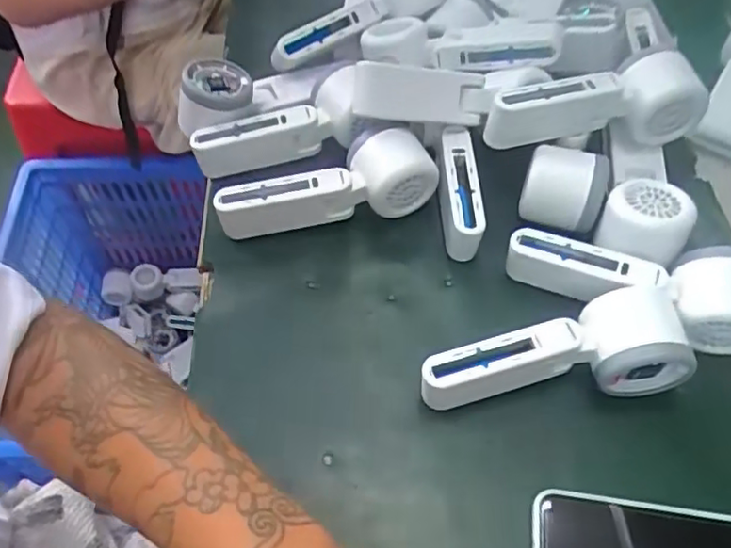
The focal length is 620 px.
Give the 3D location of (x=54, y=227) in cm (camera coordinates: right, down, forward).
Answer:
(-52.9, -7.9, 102.9)

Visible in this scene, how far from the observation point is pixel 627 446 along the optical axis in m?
0.382

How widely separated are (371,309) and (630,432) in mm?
183

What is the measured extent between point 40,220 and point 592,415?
0.923 metres

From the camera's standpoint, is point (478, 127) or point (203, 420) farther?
point (478, 127)

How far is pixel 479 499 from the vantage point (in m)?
0.371

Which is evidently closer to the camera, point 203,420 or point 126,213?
point 203,420

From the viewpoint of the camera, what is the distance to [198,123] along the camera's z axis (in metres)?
0.493

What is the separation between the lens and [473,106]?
480 millimetres

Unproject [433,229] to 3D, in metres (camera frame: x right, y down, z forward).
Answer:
(0.053, -0.035, 0.484)

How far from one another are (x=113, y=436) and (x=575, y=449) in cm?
26.7

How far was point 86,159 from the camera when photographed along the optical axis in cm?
94.8

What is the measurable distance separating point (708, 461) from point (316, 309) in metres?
0.264

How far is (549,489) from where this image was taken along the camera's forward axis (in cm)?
37.0

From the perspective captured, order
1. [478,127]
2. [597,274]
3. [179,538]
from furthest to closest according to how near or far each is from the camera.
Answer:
[478,127]
[597,274]
[179,538]

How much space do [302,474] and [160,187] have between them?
737mm

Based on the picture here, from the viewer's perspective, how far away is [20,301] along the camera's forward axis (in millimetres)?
336

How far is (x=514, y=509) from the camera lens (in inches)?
14.39

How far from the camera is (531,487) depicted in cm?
37.0

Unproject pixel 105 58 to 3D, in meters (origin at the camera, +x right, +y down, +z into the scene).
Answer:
(-0.349, -0.288, 0.814)

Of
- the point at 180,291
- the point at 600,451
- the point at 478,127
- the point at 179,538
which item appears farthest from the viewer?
the point at 180,291

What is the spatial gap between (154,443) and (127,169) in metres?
0.722

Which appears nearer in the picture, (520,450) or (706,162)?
(520,450)
